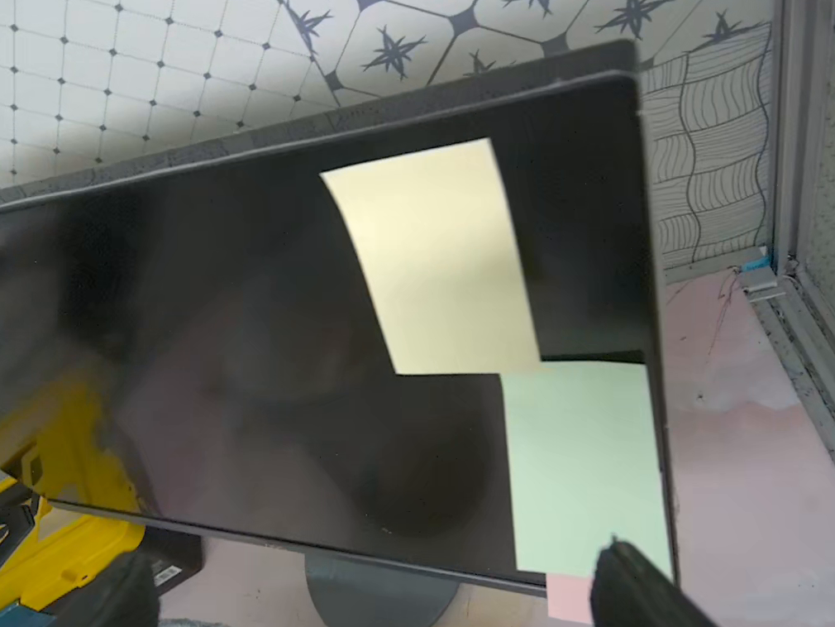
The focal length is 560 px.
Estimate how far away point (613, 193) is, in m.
0.145
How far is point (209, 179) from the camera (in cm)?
18.2
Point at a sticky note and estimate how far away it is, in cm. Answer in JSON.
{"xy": [422, 204], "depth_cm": 16.3}
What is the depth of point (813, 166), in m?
0.547
